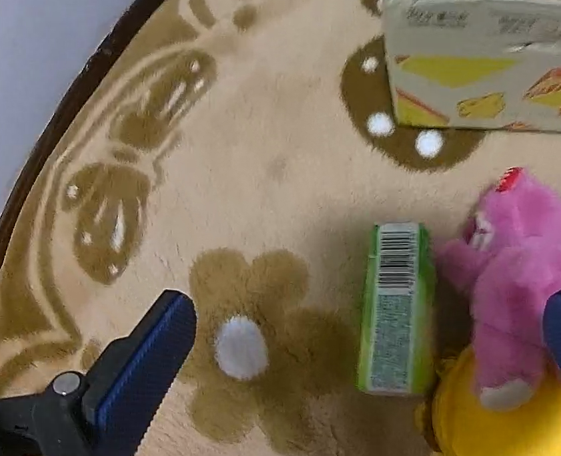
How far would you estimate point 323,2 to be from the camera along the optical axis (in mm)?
298

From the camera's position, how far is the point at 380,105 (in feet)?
0.81

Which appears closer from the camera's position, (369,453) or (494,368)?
(494,368)

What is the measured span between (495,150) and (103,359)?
0.746ft

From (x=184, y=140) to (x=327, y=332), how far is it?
0.571ft

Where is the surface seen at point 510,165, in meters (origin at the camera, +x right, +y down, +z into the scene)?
(0.133, -0.035, 0.211)

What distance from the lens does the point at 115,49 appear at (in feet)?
3.61

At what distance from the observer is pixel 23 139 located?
94.5cm

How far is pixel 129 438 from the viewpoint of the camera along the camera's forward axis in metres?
0.08

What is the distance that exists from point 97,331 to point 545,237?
0.907ft

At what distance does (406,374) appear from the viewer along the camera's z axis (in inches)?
5.90

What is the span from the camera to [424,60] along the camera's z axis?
0.17 metres

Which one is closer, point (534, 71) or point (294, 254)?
point (534, 71)

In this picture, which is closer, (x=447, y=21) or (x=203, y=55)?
(x=447, y=21)

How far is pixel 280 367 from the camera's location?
0.698 ft

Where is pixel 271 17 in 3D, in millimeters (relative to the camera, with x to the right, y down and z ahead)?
(-13, -172, 310)

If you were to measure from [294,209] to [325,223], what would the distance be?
0.073ft

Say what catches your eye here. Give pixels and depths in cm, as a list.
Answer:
- yellow plush [509,434]: 12.9 cm
- green tissue pack [397,307]: 16.2 cm
- pink plush [516,267]: 13.9 cm
